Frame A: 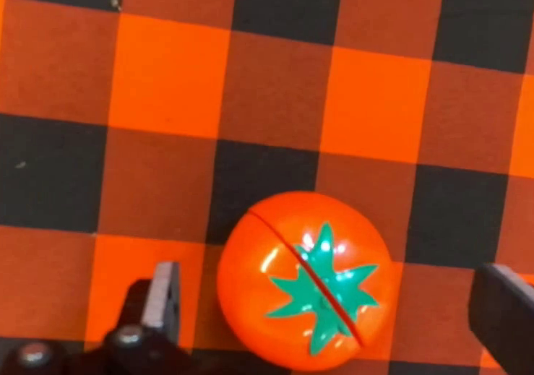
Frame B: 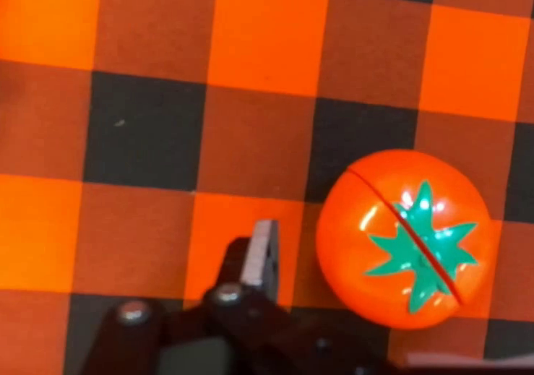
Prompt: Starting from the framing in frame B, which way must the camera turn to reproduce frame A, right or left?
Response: right

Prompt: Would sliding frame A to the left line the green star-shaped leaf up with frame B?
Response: no

